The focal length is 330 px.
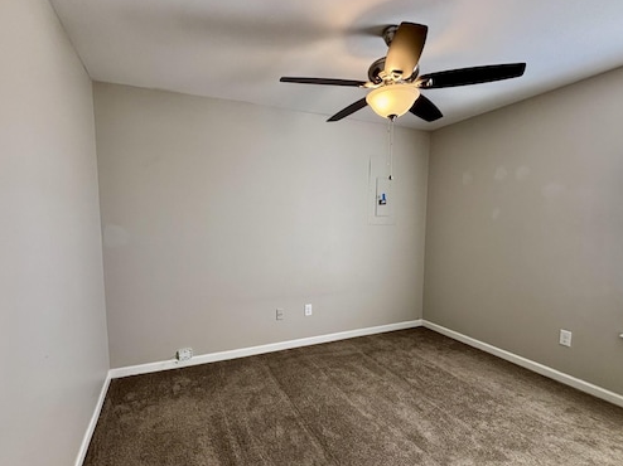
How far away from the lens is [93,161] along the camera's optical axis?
2586 millimetres

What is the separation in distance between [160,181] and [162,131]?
1.41 feet

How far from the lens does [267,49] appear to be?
88.7 inches

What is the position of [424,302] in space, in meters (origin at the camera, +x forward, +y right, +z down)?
(4.24, 1.48, 0.94)

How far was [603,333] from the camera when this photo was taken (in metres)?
2.50

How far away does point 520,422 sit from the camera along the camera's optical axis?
7.13 feet

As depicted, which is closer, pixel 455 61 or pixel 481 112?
pixel 455 61

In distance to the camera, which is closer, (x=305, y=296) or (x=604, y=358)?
(x=604, y=358)

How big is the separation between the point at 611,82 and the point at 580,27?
2.89 ft

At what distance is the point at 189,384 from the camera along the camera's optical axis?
265 centimetres

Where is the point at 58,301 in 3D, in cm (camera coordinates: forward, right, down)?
(158, -124, 34)

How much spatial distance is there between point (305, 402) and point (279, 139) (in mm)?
2427

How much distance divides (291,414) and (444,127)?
11.6ft

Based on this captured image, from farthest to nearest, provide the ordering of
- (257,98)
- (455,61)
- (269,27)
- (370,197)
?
(370,197), (257,98), (455,61), (269,27)

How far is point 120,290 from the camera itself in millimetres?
2771

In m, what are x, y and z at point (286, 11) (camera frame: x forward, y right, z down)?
(1.87, -0.13, -1.19)

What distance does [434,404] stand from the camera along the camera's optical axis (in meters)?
2.39

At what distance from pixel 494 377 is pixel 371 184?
7.56ft

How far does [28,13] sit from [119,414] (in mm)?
2356

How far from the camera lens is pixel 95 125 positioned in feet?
8.82

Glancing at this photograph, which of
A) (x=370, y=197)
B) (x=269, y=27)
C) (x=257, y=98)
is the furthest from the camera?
(x=370, y=197)

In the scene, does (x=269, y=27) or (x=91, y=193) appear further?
(x=91, y=193)

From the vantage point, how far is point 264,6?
183cm
